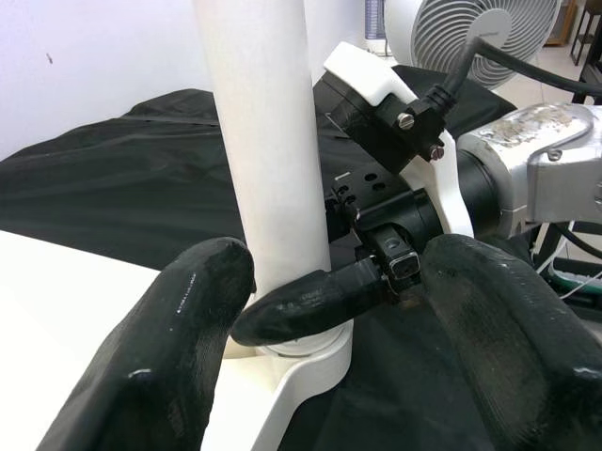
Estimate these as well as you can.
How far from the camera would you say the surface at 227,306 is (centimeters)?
About 8.6 cm

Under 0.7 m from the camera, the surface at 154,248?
Yes

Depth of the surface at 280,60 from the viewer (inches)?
About 5.1 in

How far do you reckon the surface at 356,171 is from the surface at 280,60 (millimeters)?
About 81 mm

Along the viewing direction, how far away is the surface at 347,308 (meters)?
About 0.160 m

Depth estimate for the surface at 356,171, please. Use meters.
About 0.198 m

